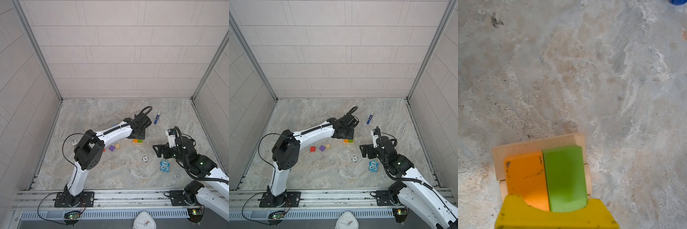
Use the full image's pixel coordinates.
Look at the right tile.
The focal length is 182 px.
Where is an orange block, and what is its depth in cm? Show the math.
Location: (526, 178)
Edge pixels: (506, 185), (546, 180)
Span in pixels = √((546 - 506)² + (185 - 180)²) = 40 px
Actual span ≈ 2.8 cm
Depth = focal length · actual span / span in pixels = 182 · 2.8 / 40 = 12.7 cm
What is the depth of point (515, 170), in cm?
13.1
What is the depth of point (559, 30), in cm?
15.7
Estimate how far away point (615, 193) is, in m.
0.18
